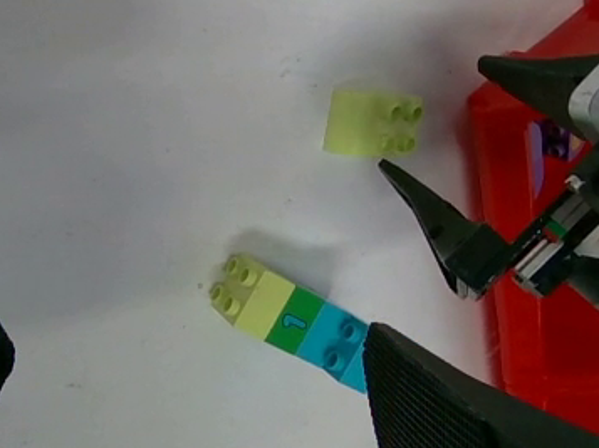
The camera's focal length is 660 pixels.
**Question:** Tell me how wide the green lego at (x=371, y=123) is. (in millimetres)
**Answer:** About 32mm across.

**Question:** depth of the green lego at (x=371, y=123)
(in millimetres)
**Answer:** That's 331mm.

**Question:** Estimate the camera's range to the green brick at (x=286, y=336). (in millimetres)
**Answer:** About 321mm from the camera.

